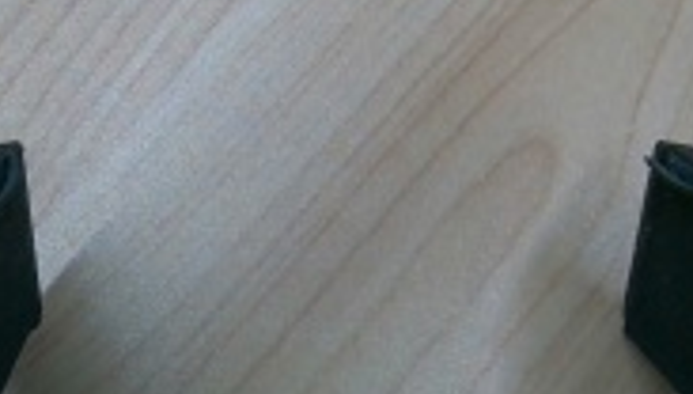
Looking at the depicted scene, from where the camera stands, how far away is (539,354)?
10.4 cm

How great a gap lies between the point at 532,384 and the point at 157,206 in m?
0.05

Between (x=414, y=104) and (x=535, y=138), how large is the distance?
17 mm

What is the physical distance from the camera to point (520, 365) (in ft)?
0.34

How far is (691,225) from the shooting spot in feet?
0.28

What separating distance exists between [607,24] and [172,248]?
0.239ft

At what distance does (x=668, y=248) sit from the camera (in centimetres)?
8.9

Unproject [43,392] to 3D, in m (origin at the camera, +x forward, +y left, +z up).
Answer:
(0.097, 0.037, -0.024)

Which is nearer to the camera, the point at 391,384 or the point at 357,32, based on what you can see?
the point at 391,384

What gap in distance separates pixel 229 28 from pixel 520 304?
0.188 ft

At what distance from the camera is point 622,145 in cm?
11.8

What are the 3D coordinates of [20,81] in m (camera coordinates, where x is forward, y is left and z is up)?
(0.115, 0.047, 0.017)

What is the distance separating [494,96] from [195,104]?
43 millimetres

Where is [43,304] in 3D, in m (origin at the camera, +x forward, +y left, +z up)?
(0.102, 0.039, -0.014)

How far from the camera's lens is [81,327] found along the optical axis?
0.10 metres

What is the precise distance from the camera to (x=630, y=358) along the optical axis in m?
0.11

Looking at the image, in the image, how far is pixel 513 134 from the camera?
0.386 feet

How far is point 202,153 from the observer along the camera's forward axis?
0.368ft

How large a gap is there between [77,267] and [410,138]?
49 millimetres
